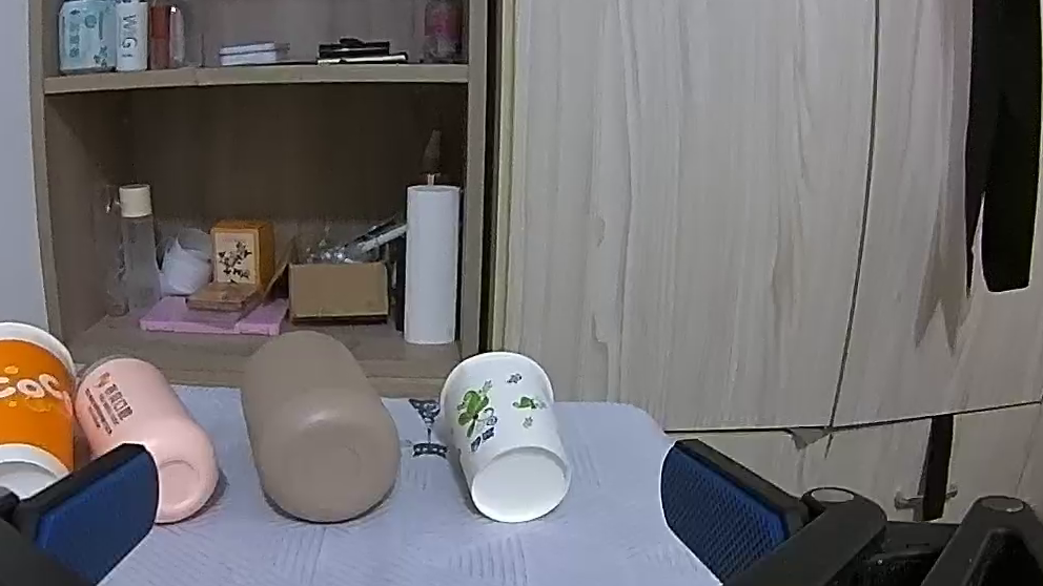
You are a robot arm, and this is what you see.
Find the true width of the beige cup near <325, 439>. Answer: Roughly 6.9 cm
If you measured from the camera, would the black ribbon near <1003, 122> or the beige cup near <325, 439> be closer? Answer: The beige cup
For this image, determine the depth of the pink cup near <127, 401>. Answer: Roughly 38.6 cm
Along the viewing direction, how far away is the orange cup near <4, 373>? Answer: Roughly 38.1 cm
